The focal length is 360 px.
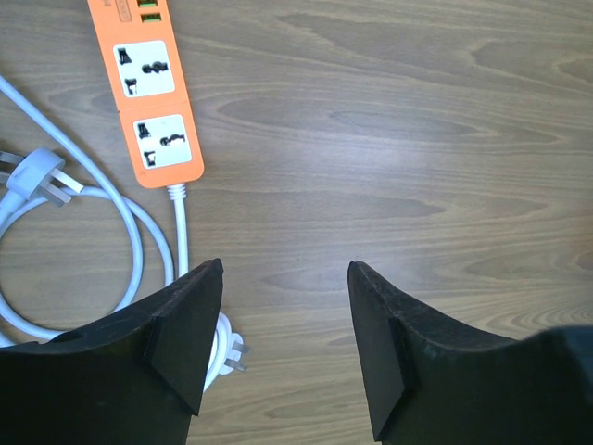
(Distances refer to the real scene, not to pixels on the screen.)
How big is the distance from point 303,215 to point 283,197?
2.4cm

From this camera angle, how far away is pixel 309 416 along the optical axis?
36.3cm

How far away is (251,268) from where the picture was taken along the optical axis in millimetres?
320

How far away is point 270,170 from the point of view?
12.21 inches

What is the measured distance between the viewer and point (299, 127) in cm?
31.1

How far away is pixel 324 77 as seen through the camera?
1.014ft

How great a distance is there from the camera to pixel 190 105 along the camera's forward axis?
257 mm

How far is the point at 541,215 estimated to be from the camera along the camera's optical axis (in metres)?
0.399

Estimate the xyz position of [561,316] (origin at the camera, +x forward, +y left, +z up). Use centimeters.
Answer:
(43.4, -31.9, -10.8)

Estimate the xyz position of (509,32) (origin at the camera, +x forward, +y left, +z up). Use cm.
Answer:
(35.0, -20.5, 19.0)

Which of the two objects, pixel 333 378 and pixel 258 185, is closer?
pixel 258 185

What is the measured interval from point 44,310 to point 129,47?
0.208 metres

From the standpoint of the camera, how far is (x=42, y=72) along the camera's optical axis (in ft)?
0.835

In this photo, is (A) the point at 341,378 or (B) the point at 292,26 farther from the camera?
(A) the point at 341,378

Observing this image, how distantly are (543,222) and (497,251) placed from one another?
67 millimetres

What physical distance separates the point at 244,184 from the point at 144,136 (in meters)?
0.087

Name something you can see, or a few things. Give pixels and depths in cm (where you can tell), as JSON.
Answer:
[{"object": "white plug", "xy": [32, 178], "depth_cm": 23.6}, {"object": "white coiled cable", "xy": [137, 245]}, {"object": "orange power strip", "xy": [153, 93], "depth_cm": 24.8}]

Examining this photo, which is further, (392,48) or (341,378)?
(341,378)
